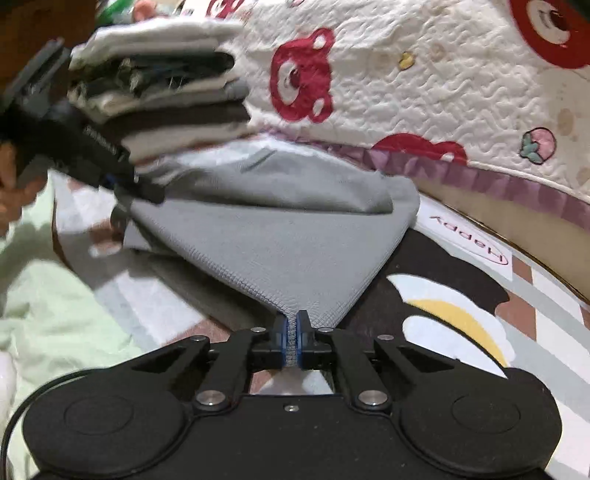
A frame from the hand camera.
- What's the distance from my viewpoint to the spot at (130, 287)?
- 0.208 m
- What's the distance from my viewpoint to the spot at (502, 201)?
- 0.369 m
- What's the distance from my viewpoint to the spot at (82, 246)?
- 0.239 m
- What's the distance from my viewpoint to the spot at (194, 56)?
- 0.370 m
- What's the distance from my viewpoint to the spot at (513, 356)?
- 0.193 m
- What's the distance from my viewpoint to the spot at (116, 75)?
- 0.285 m
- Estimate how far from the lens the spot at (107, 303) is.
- 0.189 m
